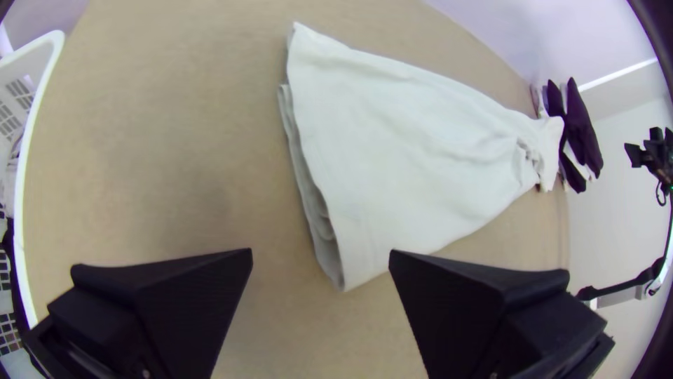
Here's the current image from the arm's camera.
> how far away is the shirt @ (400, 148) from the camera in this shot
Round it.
18 cm
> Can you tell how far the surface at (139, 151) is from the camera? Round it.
12 cm
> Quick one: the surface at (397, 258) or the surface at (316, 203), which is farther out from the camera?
the surface at (316, 203)
